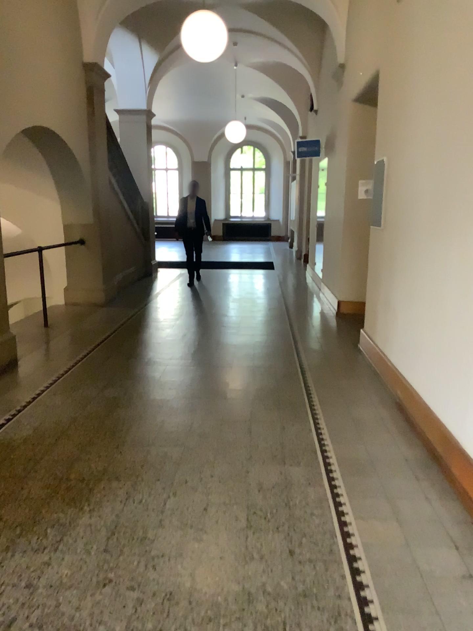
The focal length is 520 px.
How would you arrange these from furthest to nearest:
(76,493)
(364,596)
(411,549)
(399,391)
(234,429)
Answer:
(399,391) > (234,429) > (76,493) > (411,549) > (364,596)

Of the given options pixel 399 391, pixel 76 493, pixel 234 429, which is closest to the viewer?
pixel 76 493

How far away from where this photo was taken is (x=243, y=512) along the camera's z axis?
2.51m

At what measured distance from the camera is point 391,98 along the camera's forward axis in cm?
437

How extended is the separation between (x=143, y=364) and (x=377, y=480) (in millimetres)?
2600

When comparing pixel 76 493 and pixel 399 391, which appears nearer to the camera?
pixel 76 493

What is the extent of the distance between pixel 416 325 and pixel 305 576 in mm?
1992

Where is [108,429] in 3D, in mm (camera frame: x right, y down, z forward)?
(-837, 793, 3441)

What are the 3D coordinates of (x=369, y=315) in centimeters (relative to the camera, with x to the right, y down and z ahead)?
(127, 7, 496)

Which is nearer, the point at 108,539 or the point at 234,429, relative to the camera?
the point at 108,539

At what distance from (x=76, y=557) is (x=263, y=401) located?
6.58 ft

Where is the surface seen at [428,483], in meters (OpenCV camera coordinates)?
(1.04, 0.94, 2.80)

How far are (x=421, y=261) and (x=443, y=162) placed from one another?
67cm

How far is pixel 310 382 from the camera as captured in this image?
4414mm

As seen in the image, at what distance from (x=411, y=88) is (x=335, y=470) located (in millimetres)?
2702

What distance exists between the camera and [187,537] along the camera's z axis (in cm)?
232

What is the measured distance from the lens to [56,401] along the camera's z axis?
393 centimetres

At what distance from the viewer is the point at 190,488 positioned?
2.73 metres

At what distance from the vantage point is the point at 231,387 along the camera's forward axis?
4.27 meters

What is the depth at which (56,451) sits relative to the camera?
313 centimetres

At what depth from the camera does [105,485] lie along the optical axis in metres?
2.74

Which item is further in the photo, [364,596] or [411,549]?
[411,549]

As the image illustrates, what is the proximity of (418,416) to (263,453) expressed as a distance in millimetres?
1032
